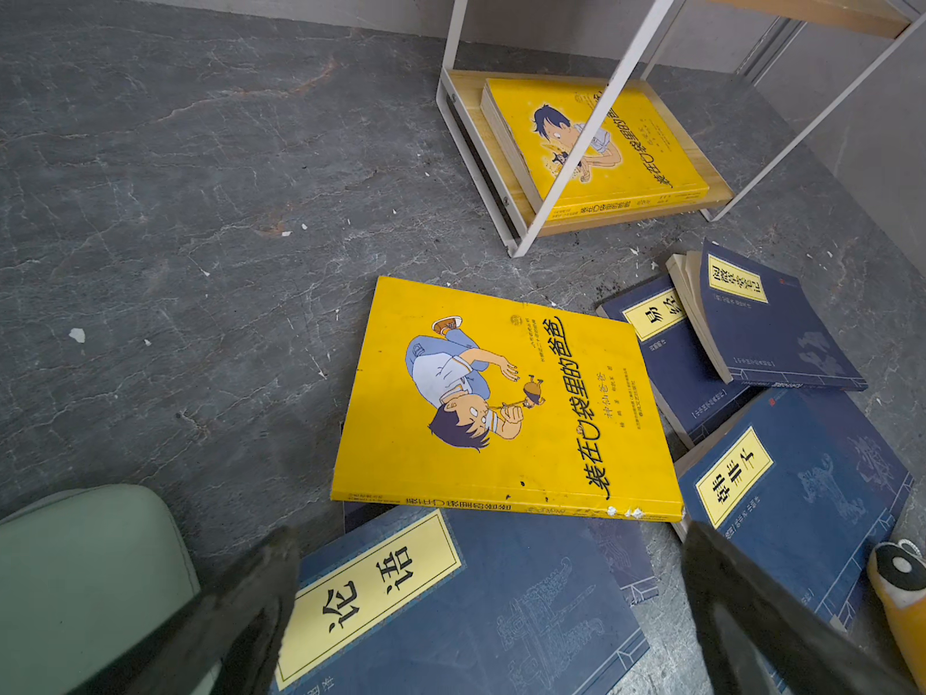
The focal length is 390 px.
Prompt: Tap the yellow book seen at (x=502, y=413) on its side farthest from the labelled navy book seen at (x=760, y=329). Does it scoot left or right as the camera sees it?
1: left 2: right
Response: 2

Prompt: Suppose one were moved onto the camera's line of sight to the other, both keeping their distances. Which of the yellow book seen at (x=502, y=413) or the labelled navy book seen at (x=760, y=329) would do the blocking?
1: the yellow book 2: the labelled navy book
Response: 1

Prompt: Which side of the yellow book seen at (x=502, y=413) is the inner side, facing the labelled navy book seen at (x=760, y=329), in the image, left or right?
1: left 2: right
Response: 2

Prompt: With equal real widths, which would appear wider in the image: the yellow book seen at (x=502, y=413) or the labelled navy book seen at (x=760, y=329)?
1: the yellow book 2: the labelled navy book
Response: 1

